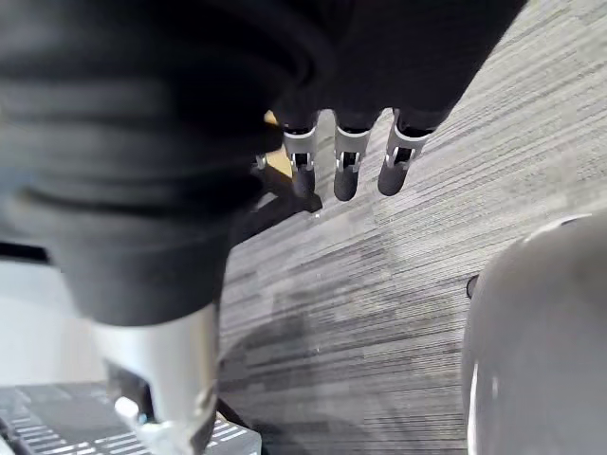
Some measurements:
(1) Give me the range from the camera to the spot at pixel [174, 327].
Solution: Its depth is about 2.5 in.
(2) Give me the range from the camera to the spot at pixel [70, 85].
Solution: Its depth is about 1.7 in.
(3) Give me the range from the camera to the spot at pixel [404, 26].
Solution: Its depth is about 2.5 in.
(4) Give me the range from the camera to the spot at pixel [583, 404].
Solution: Its depth is about 5.6 in.
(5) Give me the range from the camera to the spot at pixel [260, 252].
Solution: Its depth is about 35.0 in.
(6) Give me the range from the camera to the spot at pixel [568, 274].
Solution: Its depth is about 6.6 in.
